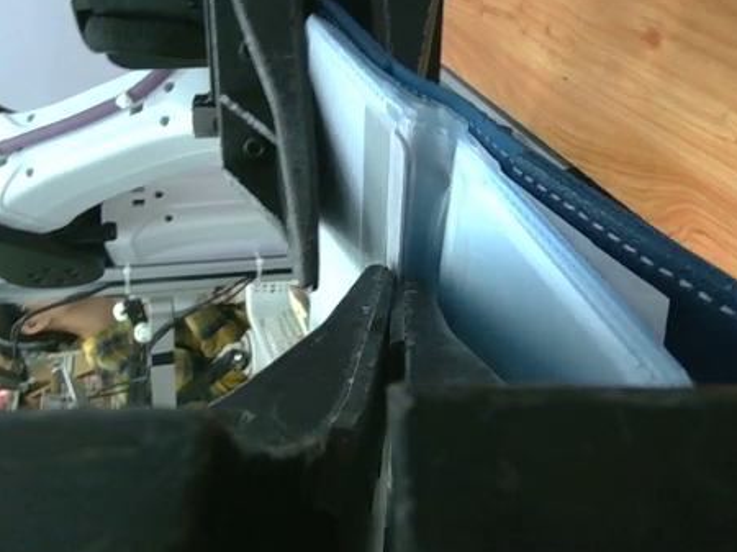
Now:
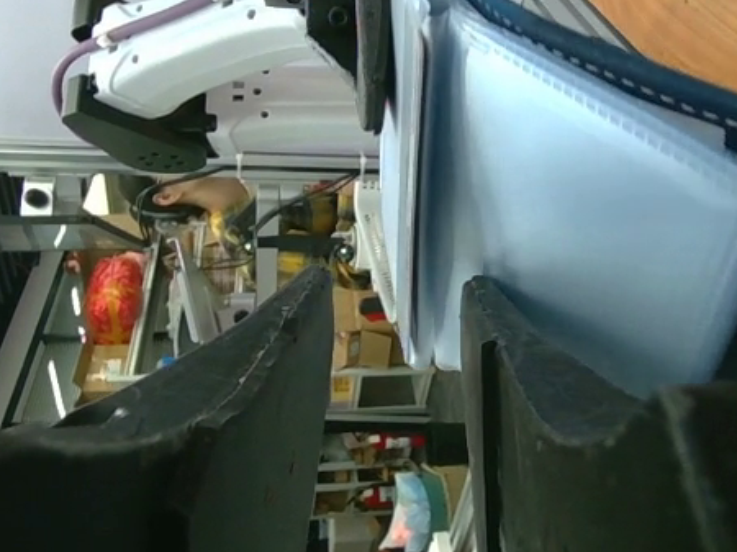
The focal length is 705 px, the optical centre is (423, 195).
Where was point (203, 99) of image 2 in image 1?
[100, 208]
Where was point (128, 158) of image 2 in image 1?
[16, 276]
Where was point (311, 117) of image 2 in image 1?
[219, 217]
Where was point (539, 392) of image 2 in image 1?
on the gripper
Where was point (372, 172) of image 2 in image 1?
[271, 274]
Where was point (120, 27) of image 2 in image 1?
[9, 139]
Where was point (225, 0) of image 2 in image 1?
[133, 107]
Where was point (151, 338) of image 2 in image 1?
hidden
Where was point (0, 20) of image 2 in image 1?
out of view
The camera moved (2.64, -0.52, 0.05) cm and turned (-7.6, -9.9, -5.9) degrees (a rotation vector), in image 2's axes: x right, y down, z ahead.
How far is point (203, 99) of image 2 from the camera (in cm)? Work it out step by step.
In image 1: (100, 208)
Lens distortion: small
With the camera's turn undone = (100, 208) rotated by (7.6, 9.9, 5.9) degrees = (241, 90)
Shift in x = 241 − 203 = 38 px
Pixels from centre = 241 − 423 = -182 px
Depth = (focal length × move right − pixels from centre × move ahead) / shift = (705 × 2.64 − (-182) × 0.05) / 38 = (1861.2 − (-9.1)) / 38 = 1870.3 / 38 = 49.2 cm
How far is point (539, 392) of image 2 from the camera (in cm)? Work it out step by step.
In image 1: it moves with the camera, so can't triangulate
Depth ≈ 8.2 cm
